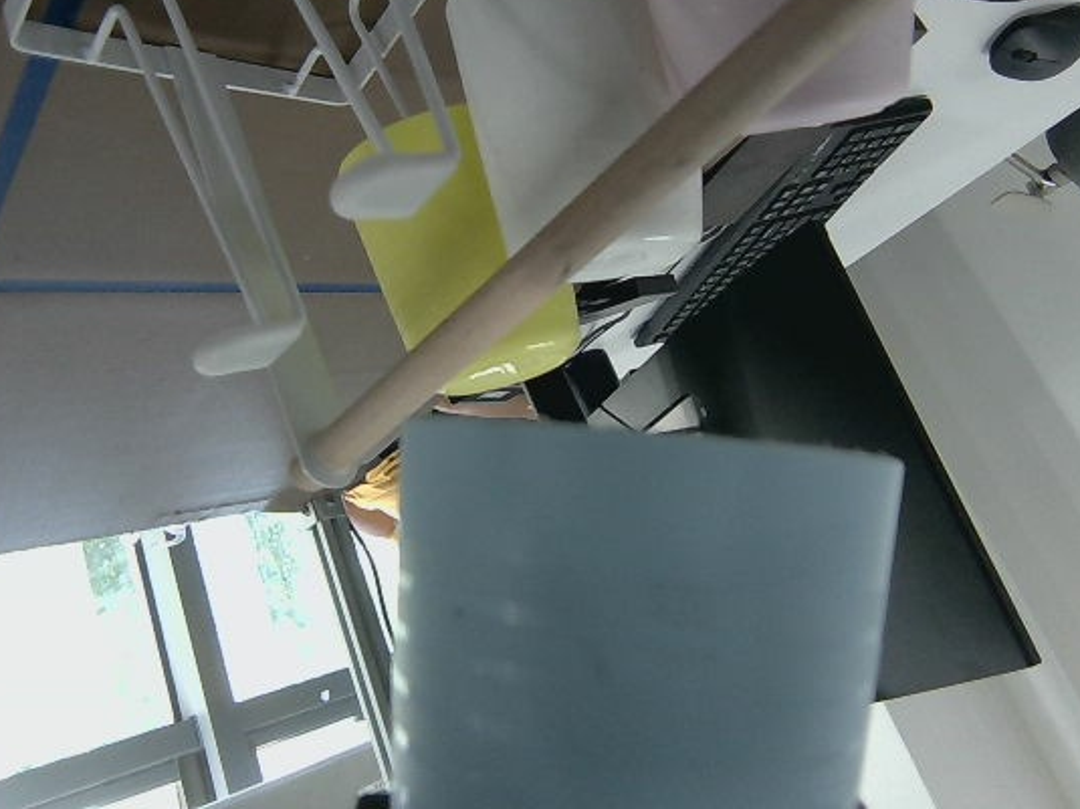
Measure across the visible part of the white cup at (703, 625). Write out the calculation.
Real size ~ 5.0 cm
Endpoints: (401, 612), (881, 633)
Apparent size = sqrt((881 - 401)**2 + (633 - 612)**2) = 480 px
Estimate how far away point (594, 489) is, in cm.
8.7
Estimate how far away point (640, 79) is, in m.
0.246
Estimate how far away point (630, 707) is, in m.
0.084
